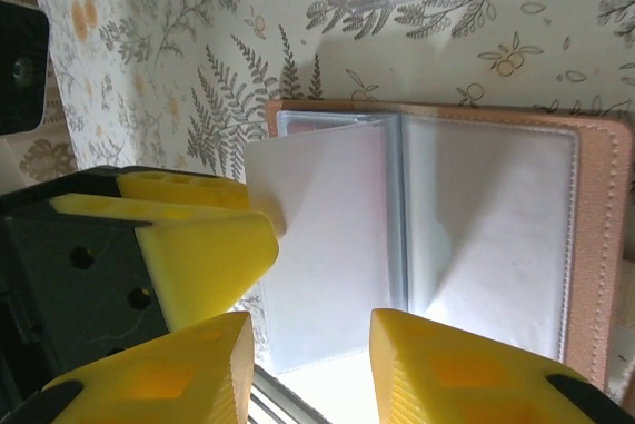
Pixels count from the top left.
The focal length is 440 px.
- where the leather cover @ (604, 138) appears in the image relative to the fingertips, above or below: Above.
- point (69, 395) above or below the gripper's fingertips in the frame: Below.
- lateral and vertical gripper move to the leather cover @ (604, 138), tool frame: Right: 7.7 centimetres, up: 3.0 centimetres.
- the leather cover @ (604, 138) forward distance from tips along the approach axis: 3.5 centimetres.
